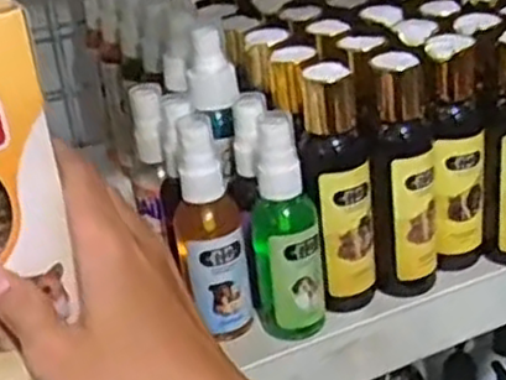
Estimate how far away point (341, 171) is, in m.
0.44
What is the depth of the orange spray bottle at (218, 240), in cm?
43.9
